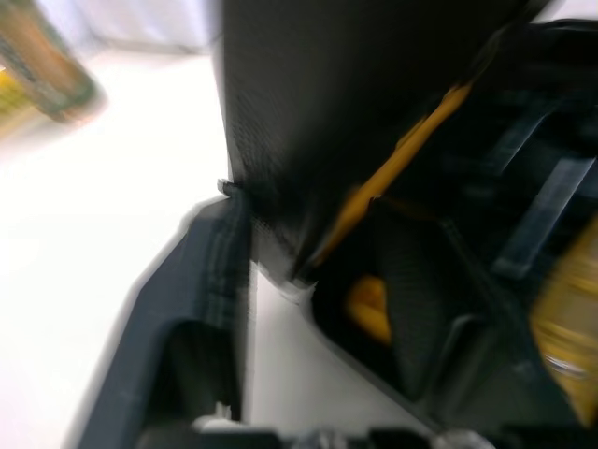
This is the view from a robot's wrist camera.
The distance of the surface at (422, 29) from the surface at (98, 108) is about 388 mm.
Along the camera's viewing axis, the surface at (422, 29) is 85 mm out.
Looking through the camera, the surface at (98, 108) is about 382 mm away.
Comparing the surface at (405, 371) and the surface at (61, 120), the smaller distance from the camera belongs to the surface at (405, 371).
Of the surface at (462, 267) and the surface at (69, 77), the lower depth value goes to the surface at (462, 267).
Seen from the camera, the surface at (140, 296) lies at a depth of 68 mm.
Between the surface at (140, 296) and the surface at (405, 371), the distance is 58 mm.
